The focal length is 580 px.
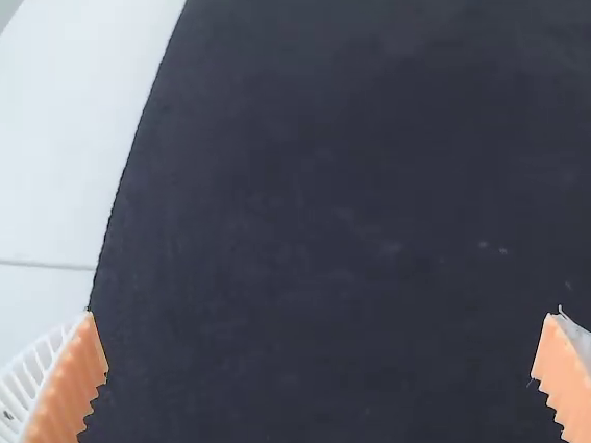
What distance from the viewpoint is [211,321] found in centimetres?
38.4

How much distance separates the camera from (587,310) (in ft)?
1.244

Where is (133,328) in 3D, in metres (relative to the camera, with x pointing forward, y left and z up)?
(0.380, 0.113, -0.074)

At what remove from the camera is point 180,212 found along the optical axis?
0.434 metres

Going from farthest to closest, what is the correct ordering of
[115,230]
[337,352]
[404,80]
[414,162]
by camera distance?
[404,80]
[414,162]
[115,230]
[337,352]

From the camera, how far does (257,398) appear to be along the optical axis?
0.353m

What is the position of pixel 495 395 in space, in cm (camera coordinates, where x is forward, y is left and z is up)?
(34.8, -13.2, -11.5)

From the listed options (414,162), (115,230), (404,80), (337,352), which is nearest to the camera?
(337,352)

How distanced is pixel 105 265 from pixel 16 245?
9.9cm

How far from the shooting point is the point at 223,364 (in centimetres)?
36.6

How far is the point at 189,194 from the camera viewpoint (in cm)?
44.3

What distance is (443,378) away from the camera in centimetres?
35.6

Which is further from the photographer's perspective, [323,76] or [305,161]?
[323,76]

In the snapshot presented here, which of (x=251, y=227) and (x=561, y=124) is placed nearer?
(x=251, y=227)

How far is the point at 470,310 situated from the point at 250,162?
20.7cm

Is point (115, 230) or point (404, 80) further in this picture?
point (404, 80)

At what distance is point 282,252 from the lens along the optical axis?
1.353ft

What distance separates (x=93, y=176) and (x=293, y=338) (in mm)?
227

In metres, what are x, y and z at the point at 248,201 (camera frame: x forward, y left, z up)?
(0.438, 0.036, 0.015)

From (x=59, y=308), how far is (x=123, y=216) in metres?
0.089

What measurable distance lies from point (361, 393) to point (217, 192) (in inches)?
7.49

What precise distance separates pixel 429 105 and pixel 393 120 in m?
0.040

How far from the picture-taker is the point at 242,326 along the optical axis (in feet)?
1.251
